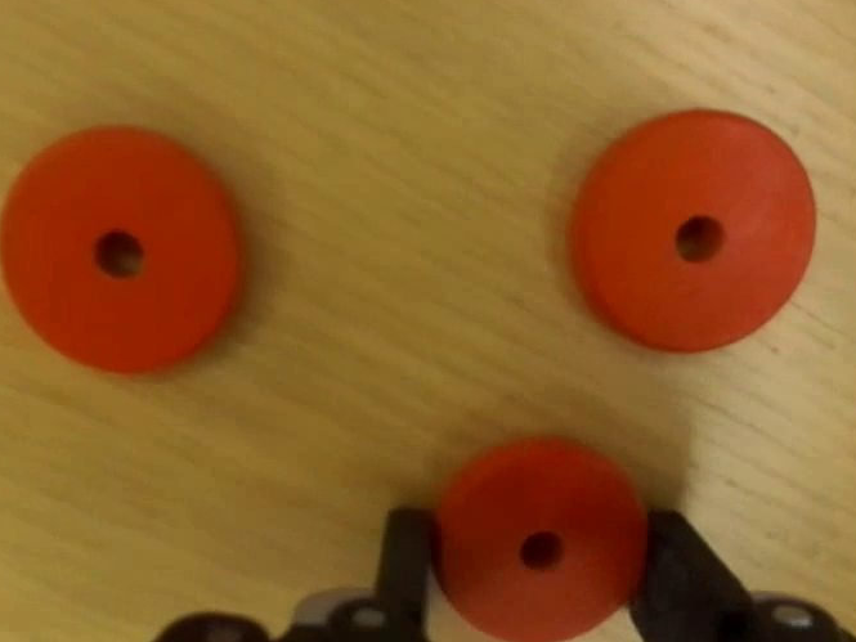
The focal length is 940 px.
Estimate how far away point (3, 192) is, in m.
0.149
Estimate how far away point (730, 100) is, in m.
0.148
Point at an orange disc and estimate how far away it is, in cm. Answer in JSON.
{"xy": [116, 221], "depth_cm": 14.1}
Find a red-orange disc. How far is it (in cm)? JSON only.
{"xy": [539, 515], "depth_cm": 15.9}
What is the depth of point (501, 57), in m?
0.145
